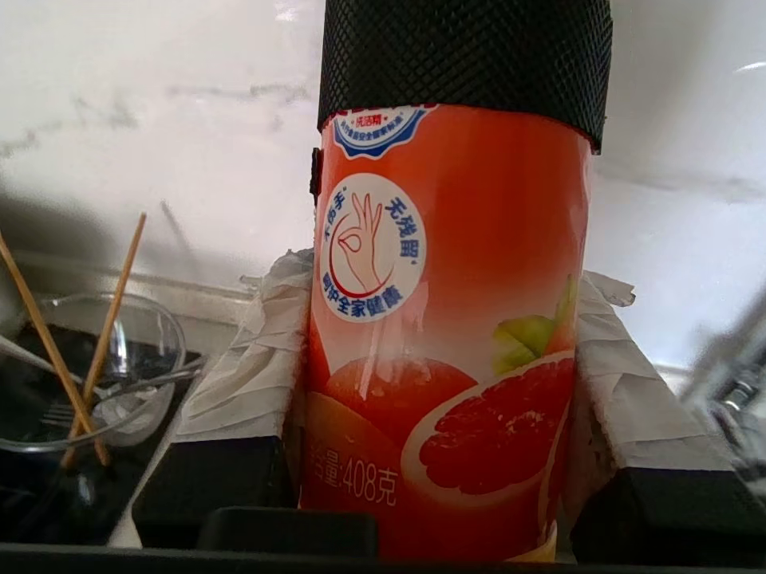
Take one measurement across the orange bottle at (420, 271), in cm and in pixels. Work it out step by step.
Real size: about 5.1 cm
Edges: (314, 263), (577, 285)
Size in the image = sqrt((577 - 314)^2 + (285 - 263)^2) = 264 px
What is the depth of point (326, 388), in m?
0.100
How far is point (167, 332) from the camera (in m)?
0.589
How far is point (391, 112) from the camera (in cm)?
9.0
